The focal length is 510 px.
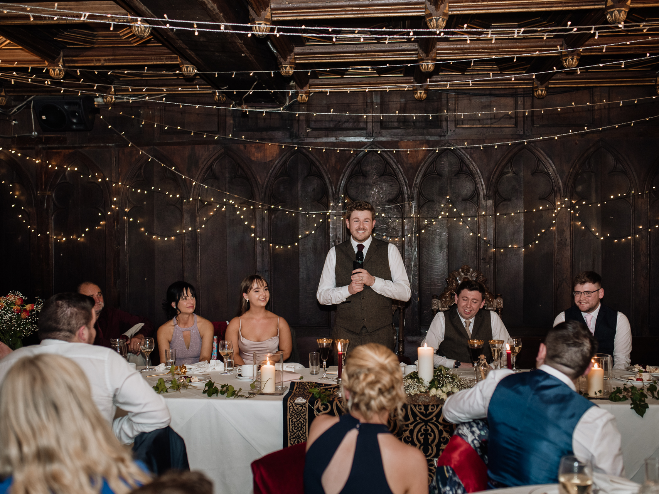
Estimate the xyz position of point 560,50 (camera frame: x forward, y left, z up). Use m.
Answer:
(4.24, -1.91, 1.63)

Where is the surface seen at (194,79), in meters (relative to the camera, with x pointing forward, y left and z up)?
(5.33, 1.39, 1.73)

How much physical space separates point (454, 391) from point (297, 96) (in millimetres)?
3794

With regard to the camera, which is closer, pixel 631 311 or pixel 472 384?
pixel 472 384

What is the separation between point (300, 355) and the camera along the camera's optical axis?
18.9 ft

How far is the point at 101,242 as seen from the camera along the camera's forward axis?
19.5 ft

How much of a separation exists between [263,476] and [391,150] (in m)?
4.32

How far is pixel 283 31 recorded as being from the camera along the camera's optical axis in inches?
157

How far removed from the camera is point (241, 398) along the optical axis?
2734 mm

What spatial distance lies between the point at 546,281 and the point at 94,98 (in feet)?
17.7

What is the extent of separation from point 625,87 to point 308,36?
11.6 feet

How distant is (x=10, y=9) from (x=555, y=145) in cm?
504

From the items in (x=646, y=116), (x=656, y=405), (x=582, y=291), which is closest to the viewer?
(x=656, y=405)

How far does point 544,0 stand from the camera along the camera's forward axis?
354 centimetres

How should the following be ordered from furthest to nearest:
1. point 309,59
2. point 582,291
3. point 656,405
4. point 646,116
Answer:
point 646,116 → point 309,59 → point 582,291 → point 656,405

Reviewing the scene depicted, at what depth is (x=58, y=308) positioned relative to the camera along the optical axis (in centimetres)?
209

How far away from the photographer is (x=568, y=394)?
173cm

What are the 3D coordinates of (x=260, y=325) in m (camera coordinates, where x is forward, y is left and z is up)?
(3.87, 0.52, -0.59)

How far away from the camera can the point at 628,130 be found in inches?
214

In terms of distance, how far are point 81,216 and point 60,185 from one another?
1.46 ft

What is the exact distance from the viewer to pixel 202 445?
276cm

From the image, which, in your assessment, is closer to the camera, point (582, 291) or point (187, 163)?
point (582, 291)

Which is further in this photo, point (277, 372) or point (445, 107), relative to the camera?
point (445, 107)
